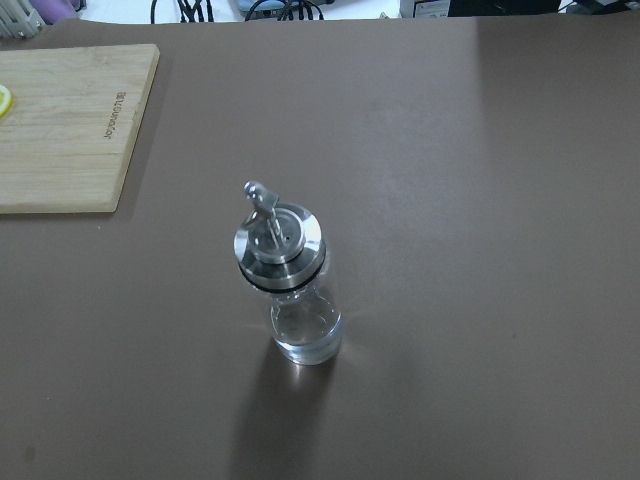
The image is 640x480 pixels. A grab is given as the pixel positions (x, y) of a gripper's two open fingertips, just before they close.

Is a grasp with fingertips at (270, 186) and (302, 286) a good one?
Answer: Yes

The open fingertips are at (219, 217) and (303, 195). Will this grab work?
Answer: Yes

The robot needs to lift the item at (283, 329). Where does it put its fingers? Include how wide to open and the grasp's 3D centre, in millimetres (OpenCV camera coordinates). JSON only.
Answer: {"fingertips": [[224, 237], [302, 201]], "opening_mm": 50, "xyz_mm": [-33, -11, 271]}

